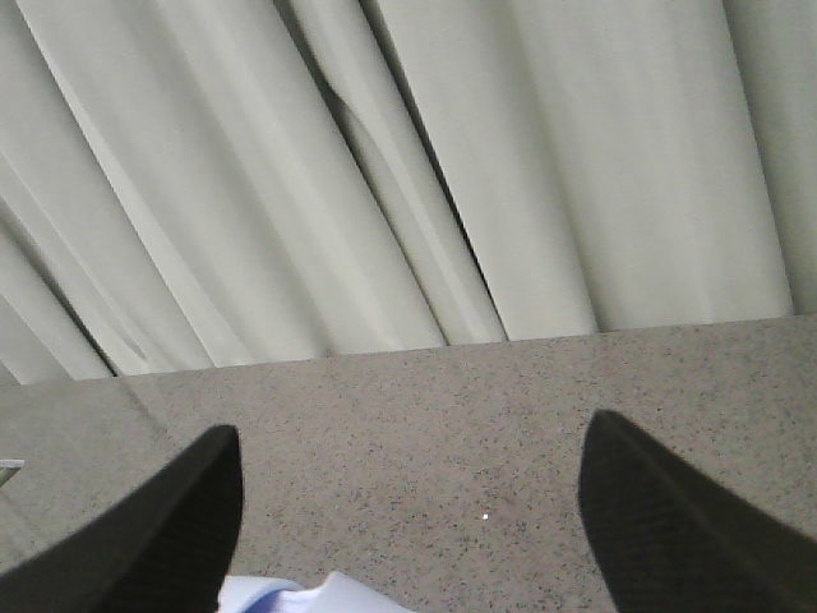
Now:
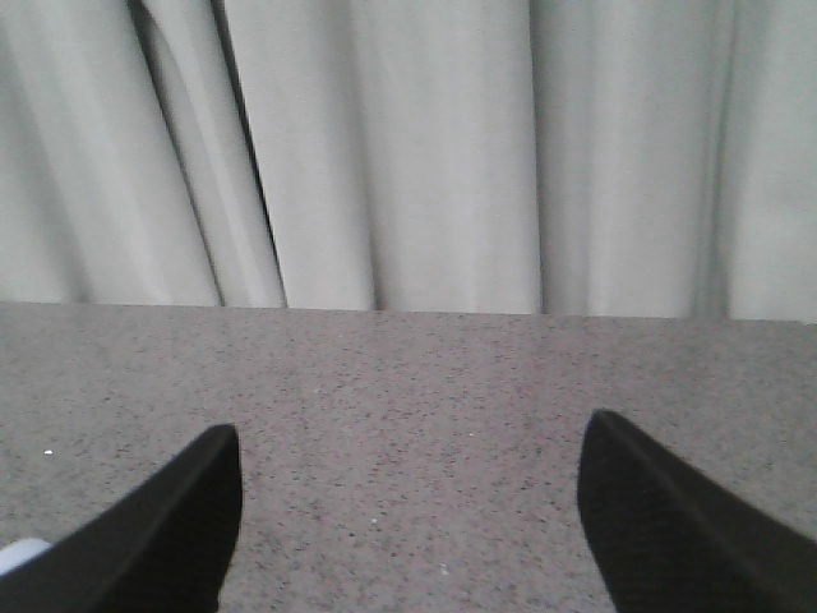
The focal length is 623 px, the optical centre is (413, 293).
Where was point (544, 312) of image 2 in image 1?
[797, 312]
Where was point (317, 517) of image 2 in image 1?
[592, 571]
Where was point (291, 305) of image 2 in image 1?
[512, 338]
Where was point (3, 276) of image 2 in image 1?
[263, 342]
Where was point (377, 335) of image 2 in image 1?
[608, 361]
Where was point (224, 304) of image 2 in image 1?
[448, 343]
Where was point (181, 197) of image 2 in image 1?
[398, 254]
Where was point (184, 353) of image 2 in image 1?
[425, 398]
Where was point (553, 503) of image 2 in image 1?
out of view
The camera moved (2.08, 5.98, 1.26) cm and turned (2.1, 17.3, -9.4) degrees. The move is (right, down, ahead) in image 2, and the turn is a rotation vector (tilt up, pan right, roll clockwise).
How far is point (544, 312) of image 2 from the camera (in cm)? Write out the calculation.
In image 1: (797, 312)
Lens distortion: small
With the camera's turn undone = (797, 312) rotated by (-2.1, -17.3, 9.4) degrees = (565, 372)
Parallax in y = 372 - 312 = 60 px
Pixels from centre = 372 - 293 = 79 px
Depth = (focal length * move down - pixels from centre * move ahead) / parallax = (623 * 5.98 - 79 * 1.26) / 60 = (3725.54 - 99.54) / 60 = 3626 / 60 = 60.4 cm
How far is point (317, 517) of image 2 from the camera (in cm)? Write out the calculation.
In image 1: (592, 571)
Lens distortion: small
With the camera's turn undone = (592, 571) rotated by (-2.1, -17.3, 9.4) degrees = (353, 600)
Parallax in y = 600 - 517 = 83 px
Pixels from centre = 600 - 293 = 307 px
Depth = (focal length * move down - pixels from centre * move ahead) / parallax = (623 * 5.98 - 307 * 1.26) / 83 = (3725.54 - 386.82) / 83 = 3338.72 / 83 = 40.2 cm
